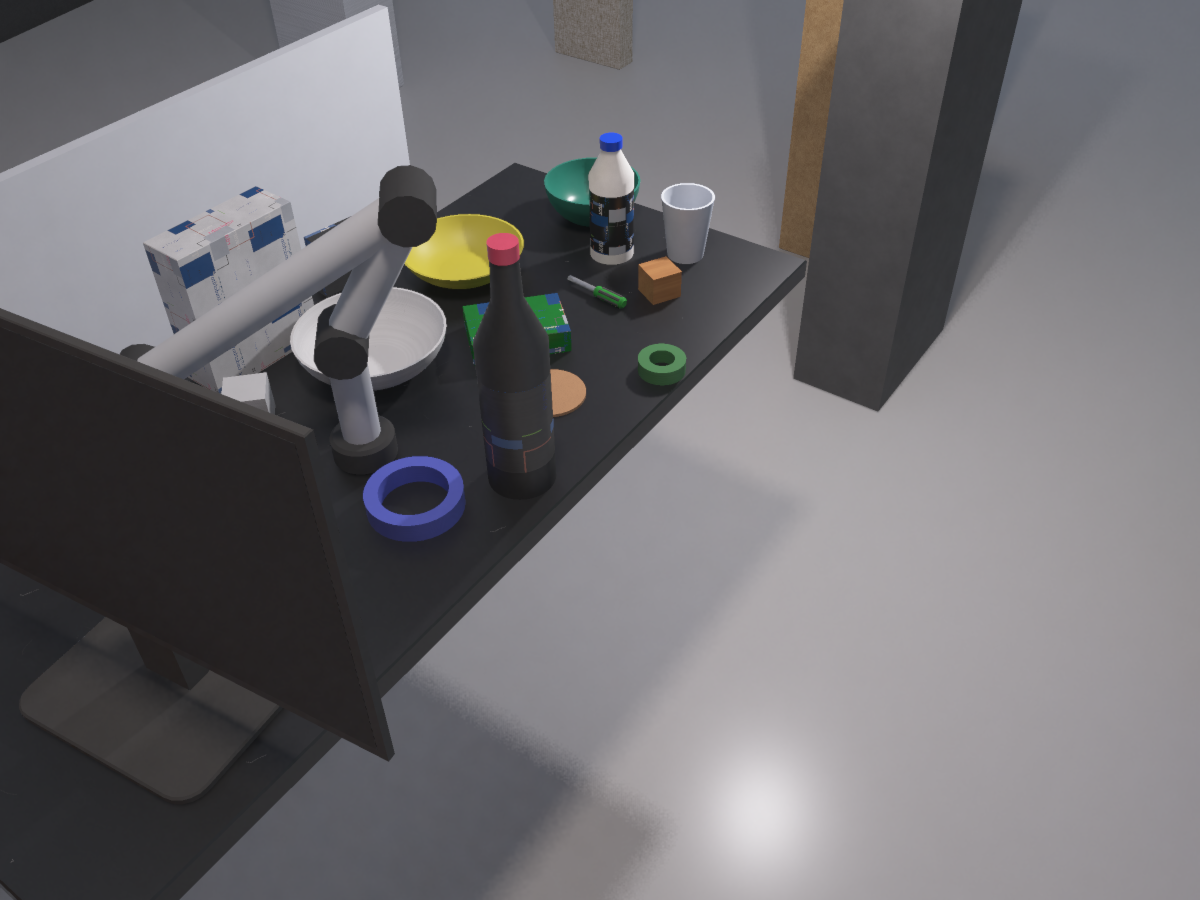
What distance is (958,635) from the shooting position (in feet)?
6.625

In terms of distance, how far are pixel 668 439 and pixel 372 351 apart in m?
1.138

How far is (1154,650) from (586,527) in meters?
1.084

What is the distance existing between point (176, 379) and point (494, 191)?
3.594ft

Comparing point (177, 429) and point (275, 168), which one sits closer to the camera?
point (177, 429)

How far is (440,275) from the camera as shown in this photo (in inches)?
59.71

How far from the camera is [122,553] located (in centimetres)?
85.7

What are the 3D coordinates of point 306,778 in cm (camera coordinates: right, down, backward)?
(-48.7, 54.6, -181.8)

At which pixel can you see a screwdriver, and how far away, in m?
(601, 293), 1.462 m

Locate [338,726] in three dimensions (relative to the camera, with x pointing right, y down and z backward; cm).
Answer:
(-20.5, 21.6, -85.7)

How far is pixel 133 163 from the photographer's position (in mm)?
1483

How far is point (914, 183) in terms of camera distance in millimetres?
2116

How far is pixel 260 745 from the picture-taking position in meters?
0.969

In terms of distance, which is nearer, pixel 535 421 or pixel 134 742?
pixel 134 742

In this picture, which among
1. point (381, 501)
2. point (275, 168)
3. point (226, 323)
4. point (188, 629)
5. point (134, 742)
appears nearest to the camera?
point (188, 629)

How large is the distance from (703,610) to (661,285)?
81.9cm

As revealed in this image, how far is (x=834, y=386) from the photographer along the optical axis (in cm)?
252.2

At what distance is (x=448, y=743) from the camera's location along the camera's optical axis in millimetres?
1864
